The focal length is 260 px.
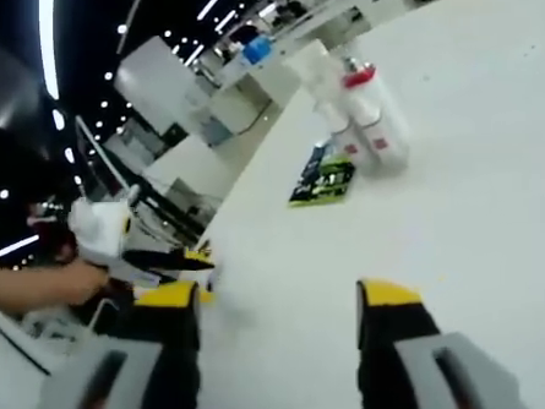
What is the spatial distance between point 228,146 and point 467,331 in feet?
13.07

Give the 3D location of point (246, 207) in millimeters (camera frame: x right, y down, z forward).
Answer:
(-53, 7, 525)

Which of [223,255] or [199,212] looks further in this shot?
[199,212]

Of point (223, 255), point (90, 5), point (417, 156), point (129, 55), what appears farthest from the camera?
point (129, 55)

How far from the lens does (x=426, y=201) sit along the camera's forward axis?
24.0cm

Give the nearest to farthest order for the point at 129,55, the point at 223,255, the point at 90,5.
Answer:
1. the point at 223,255
2. the point at 90,5
3. the point at 129,55

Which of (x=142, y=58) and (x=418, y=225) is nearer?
(x=418, y=225)

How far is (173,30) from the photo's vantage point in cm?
395.5

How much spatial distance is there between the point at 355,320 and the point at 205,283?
0.987ft

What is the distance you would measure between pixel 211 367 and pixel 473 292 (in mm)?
317

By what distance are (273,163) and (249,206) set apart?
0.12m

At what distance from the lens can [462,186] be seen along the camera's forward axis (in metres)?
0.21

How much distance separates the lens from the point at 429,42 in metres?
0.42

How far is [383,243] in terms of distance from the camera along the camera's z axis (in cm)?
25.2

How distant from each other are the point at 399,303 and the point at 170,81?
4.91 meters

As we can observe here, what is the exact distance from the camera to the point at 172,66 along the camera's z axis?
13.113ft

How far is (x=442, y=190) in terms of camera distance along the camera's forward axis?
23.0cm

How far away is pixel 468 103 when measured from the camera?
0.847ft

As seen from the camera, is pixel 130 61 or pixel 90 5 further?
pixel 130 61

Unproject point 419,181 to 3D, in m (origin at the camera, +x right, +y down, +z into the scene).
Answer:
(0.169, -0.022, 0.261)

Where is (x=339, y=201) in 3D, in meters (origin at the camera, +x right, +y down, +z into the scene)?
(0.091, -0.003, 0.342)

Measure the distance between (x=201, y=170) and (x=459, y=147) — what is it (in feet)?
6.63

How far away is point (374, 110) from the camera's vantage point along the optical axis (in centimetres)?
25.6
